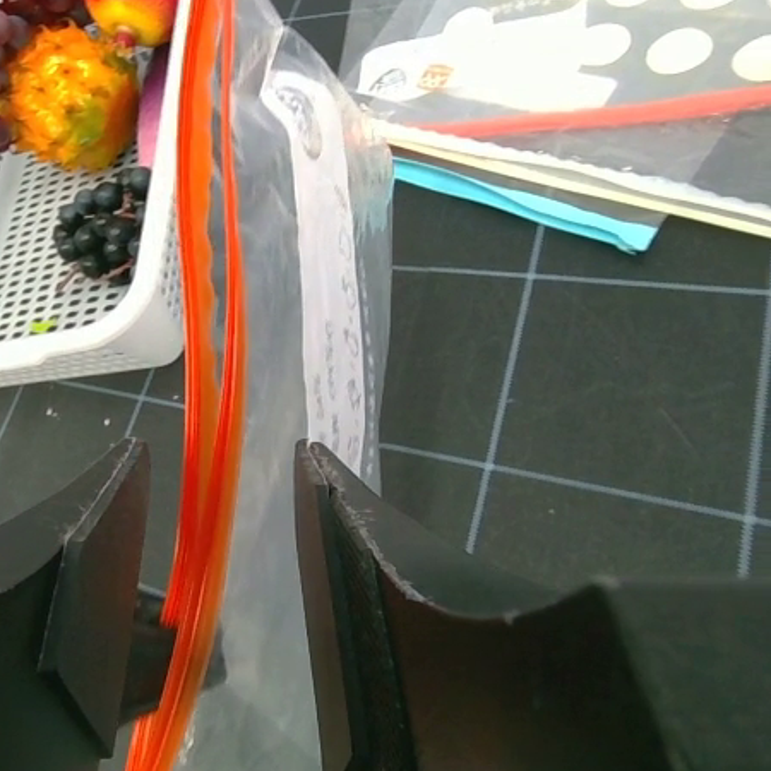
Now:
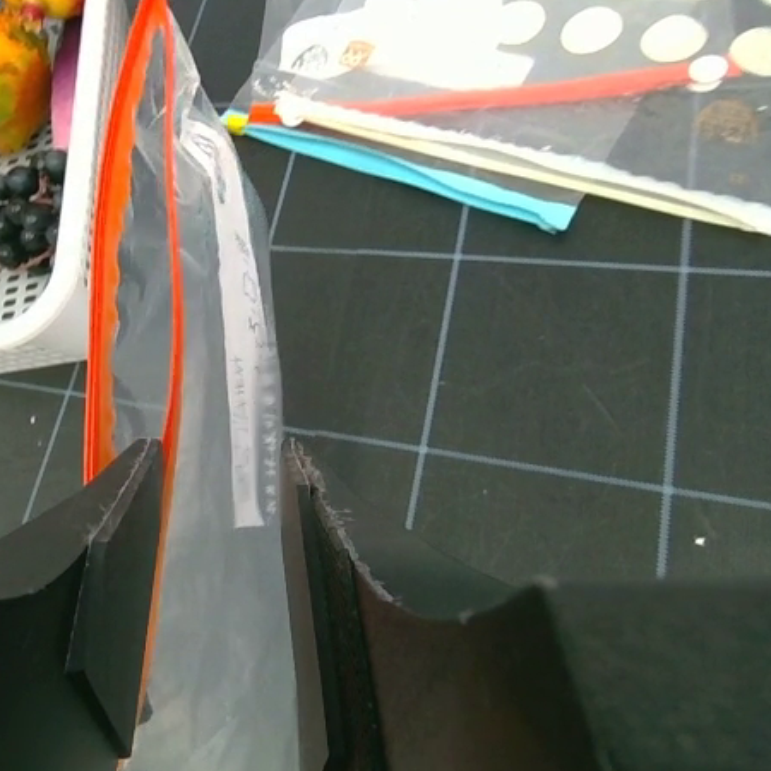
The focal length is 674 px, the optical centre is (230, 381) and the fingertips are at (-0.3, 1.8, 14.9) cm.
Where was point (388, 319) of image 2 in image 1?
[457, 336]
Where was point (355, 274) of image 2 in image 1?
[426, 292]
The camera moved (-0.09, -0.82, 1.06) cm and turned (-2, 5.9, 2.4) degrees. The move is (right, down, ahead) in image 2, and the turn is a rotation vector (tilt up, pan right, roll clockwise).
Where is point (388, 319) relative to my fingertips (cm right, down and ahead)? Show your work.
Same point in image 1: (457, 336)
Lens distortion: small
Corrected for the turn = (457, 336) rotated by (2, -5.9, -2.4) degrees = (380, 306)
Disparity in y = 306 − 319 = -13 px
Pixels from centre = 306 − 381 = -75 px
Depth = (focal length × move down − pixels from centre × move ahead) ÷ disparity = (674 × (-0.82) − (-75) × 1.06) ÷ (-13) = (-552.68 − (-79.5)) ÷ (-13) = -473.18 ÷ (-13) = 36.4 cm
Right of the camera = (x − centre x) × depth ÷ focal length = (388 − 230) × 36.4 ÷ 674 = 8.5 cm
Down from the camera = (y − centre y) × depth ÷ focal length = (319 − 381) × 36.4 ÷ 674 = -3.3 cm
Offset = (right, down, depth) − fingertips = (8.5, -3.3, 36.4) − (-0.3, 1.8, 14.9) = (8.8, -5.1, 21.5) cm
Between the fingers? no
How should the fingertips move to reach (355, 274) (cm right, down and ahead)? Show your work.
Same point in image 1: (426, 292)
Lens distortion: small, but there's too little parallax to triangulate reliably
Estimated depth ≈ 37.4 cm
Right of the camera = (x − centre x) × depth ÷ focal length = (355 − 230) × 37.4 ÷ 674 = 6.9 cm
Down from the camera = (y − centre y) × depth ÷ focal length = (274 − 381) × 37.4 ÷ 674 = -5.9 cm
Offset = (right, down, depth) − fingertips = (6.9, -5.9, 37.4) − (-0.3, 1.8, 14.9) = (7.2, -7.7, 22.5) cm
Between the fingers? no
